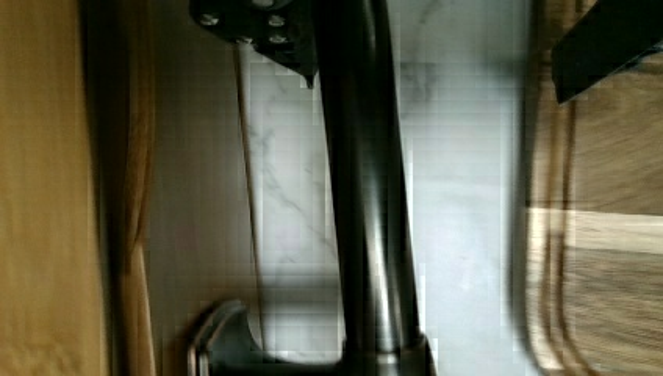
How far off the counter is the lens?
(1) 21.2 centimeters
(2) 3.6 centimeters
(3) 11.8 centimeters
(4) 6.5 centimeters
(1)
